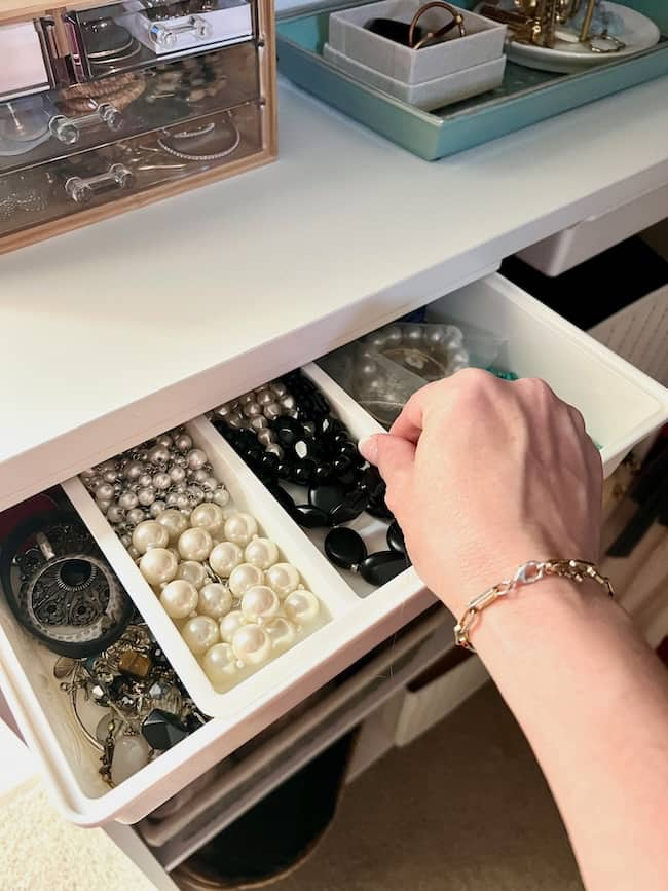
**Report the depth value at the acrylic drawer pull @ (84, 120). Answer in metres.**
0.548

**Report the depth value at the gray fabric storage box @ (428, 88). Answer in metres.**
0.637

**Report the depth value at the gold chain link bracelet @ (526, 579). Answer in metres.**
0.437

